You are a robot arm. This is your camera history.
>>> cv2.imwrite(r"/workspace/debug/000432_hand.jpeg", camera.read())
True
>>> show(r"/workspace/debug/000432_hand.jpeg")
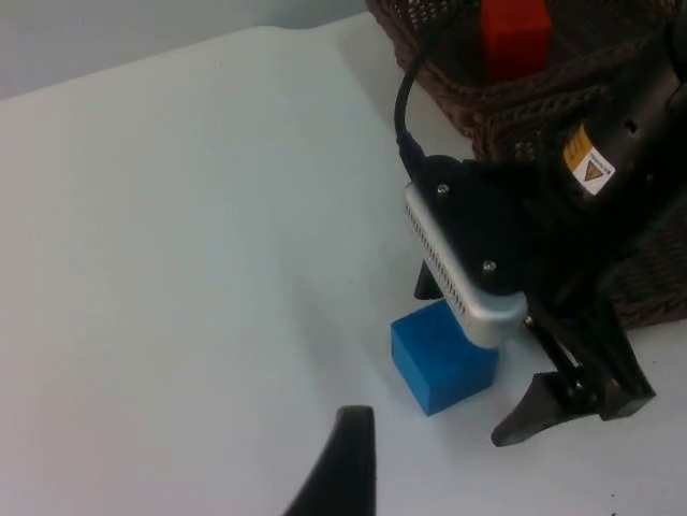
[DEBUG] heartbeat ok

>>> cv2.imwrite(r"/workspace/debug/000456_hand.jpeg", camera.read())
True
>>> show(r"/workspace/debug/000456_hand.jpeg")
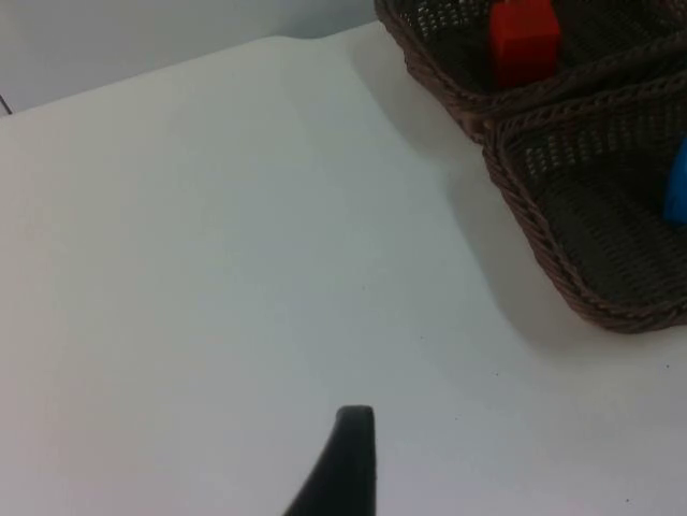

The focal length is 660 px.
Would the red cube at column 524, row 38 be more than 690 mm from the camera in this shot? No.
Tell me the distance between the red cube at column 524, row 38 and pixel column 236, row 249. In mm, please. 291 mm.
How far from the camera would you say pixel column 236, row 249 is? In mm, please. 530 mm.
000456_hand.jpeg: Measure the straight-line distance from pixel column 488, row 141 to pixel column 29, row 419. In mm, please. 380 mm.
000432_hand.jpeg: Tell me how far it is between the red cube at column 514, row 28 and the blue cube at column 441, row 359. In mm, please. 297 mm.
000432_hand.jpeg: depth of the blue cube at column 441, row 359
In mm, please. 397 mm.
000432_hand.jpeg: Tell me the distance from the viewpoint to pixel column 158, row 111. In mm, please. 618 mm.
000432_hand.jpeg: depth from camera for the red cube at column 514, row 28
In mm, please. 538 mm.
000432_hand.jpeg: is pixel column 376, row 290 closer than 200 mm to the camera No.
